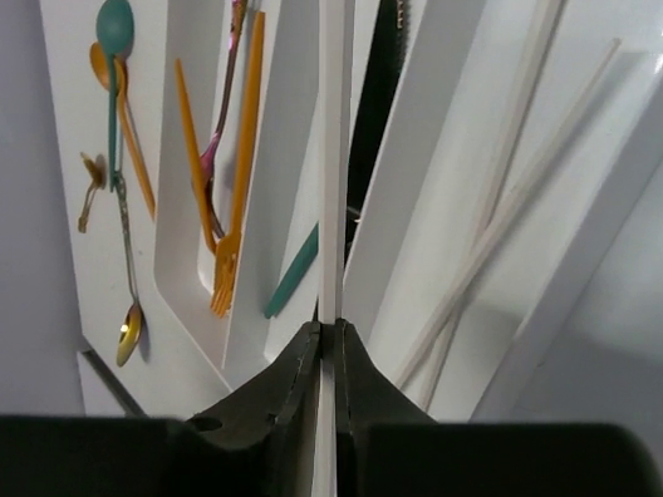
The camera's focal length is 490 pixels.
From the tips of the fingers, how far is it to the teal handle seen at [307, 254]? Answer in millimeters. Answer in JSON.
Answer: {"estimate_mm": 130}
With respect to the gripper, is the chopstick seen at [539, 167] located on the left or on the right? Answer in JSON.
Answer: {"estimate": "right"}
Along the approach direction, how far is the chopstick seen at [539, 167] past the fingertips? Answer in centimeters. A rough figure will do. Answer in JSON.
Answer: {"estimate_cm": 6}
